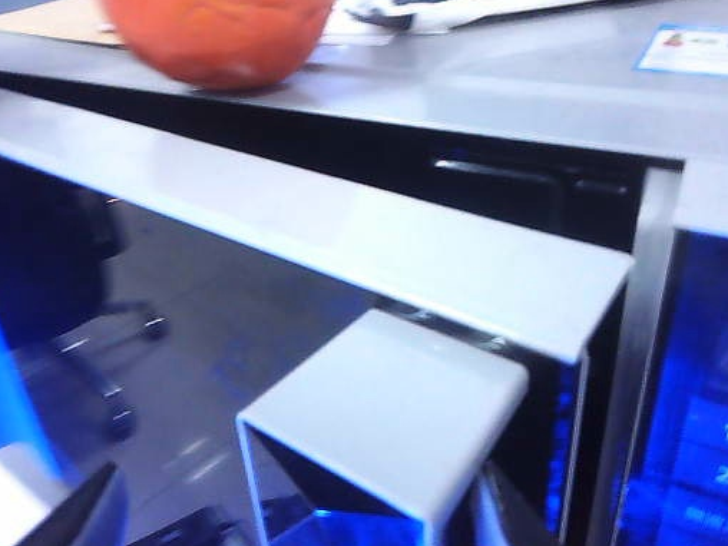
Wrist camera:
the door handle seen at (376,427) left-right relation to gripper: Right.
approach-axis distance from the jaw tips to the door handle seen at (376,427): 7mm.
